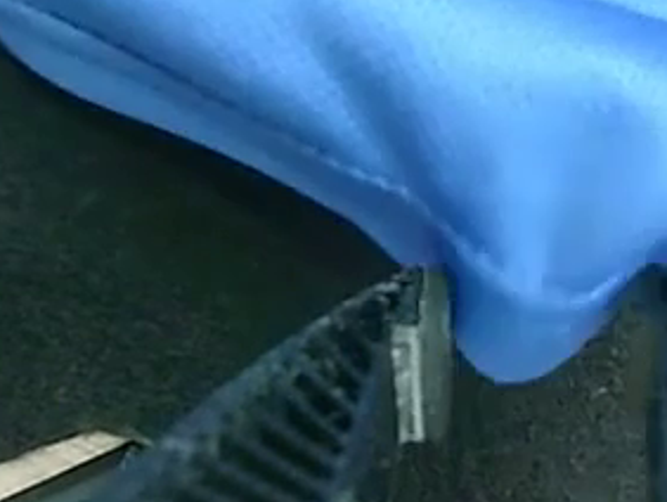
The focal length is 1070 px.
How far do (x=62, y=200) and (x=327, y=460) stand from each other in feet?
0.274

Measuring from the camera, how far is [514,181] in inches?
4.82

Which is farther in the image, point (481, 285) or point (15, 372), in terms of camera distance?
point (15, 372)

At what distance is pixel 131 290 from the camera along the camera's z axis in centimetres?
17.5

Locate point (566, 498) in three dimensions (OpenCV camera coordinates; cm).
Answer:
(3.9, 4.2, 18.4)

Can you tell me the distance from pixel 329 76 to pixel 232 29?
12mm

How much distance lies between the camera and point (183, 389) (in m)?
0.181

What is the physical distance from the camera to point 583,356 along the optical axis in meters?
0.173

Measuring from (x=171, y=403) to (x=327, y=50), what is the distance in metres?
0.079

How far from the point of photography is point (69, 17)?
13.6cm

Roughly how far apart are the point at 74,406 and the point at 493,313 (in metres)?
0.082

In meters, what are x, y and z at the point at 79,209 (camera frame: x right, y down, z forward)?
(-0.038, -0.007, 0.170)

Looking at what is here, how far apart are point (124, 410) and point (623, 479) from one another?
0.083 meters

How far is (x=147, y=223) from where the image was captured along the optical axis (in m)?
0.170

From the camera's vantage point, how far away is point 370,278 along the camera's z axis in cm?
17.1

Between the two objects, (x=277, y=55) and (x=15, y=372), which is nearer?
(x=277, y=55)

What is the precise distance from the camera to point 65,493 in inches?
7.47

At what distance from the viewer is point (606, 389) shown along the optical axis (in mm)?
175

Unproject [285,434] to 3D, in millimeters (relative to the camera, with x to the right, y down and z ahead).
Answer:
(-4, 17, 104)

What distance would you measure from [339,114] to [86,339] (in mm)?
71
